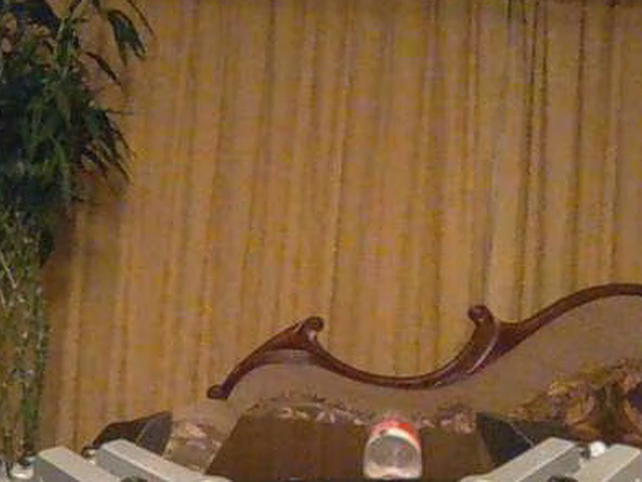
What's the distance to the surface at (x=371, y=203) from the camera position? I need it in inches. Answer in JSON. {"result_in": 105.8}
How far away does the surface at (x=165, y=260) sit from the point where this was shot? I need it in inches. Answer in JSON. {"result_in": 105.0}
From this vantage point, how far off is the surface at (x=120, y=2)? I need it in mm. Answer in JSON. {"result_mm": 2728}
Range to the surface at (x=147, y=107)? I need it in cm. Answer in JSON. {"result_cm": 269.8}
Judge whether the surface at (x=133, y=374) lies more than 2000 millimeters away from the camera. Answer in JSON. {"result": true}
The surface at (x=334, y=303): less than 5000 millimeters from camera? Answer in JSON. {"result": true}
